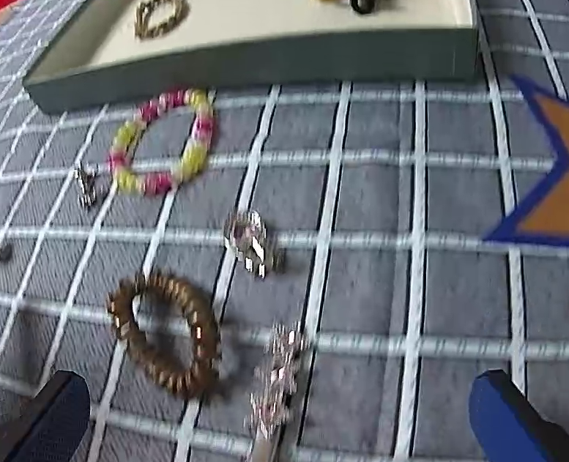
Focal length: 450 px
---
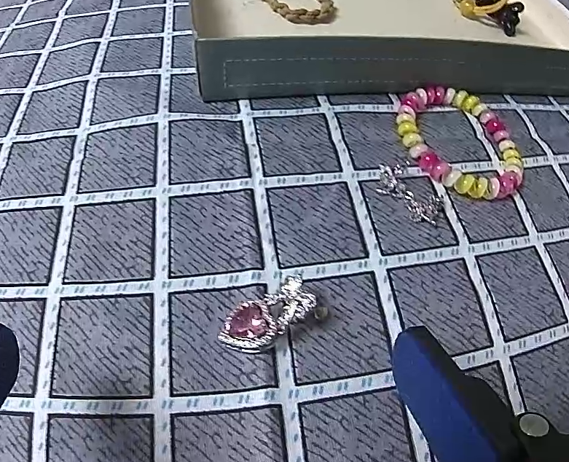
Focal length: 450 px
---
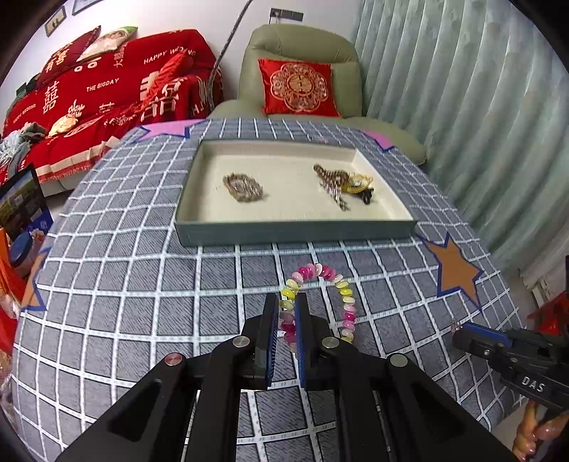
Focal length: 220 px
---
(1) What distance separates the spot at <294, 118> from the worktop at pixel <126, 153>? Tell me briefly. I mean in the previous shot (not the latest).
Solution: I'd say 79 mm.
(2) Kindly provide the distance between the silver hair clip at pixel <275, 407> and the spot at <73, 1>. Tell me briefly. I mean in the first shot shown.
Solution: My estimate is 490 mm.
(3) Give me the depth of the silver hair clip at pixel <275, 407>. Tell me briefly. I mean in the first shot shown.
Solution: Looks like 147 mm.
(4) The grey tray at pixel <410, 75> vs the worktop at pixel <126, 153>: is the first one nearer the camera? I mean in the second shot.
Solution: no
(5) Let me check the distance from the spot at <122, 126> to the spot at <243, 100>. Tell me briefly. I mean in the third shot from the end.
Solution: Straight line: 74 mm.
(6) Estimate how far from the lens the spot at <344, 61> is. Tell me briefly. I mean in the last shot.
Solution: I'd estimate 1009 mm.
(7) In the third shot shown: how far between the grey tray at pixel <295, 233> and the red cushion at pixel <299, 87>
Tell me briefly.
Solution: I get 1043 mm.
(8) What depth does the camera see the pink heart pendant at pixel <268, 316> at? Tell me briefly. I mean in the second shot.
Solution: About 148 mm.
